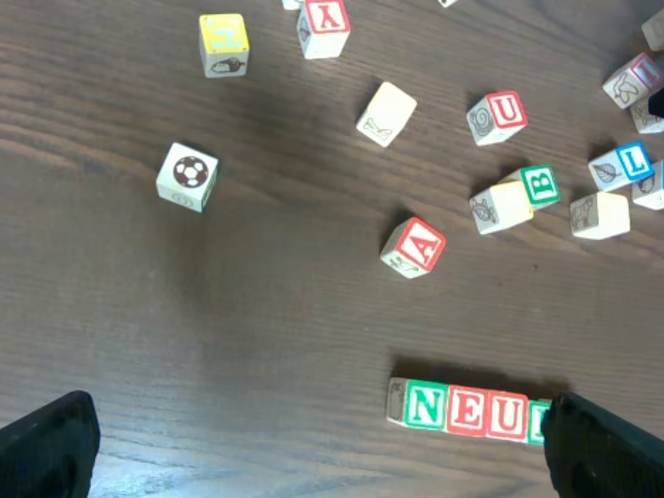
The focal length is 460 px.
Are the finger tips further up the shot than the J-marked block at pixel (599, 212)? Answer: no
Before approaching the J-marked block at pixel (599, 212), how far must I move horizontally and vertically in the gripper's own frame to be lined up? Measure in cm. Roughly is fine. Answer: 22 centimetres to the right / 6 centimetres down
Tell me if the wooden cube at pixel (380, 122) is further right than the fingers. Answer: yes
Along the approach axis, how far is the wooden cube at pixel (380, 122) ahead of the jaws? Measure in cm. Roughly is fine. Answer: 28 centimetres
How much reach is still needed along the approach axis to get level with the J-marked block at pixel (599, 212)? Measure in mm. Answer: 269 millimetres
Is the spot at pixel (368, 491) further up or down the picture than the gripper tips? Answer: down
